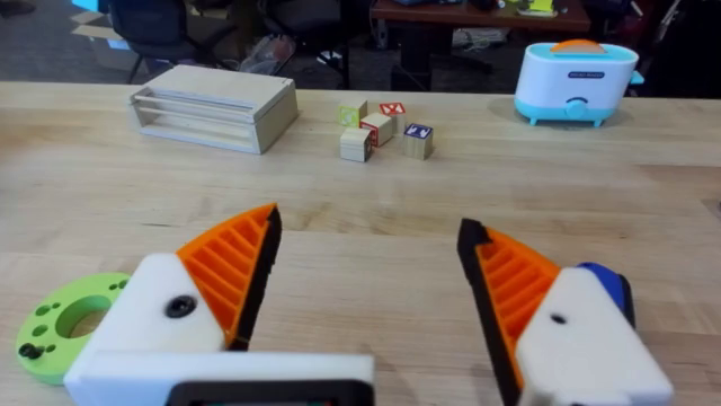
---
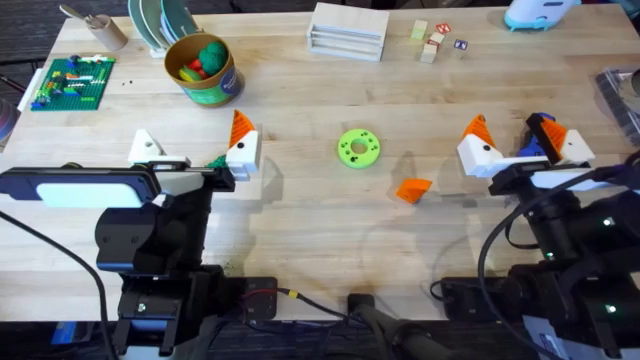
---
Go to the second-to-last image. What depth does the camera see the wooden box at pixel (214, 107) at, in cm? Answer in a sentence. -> It's 53 centimeters away.
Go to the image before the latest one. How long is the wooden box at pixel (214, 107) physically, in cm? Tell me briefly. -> 21 centimeters end to end.
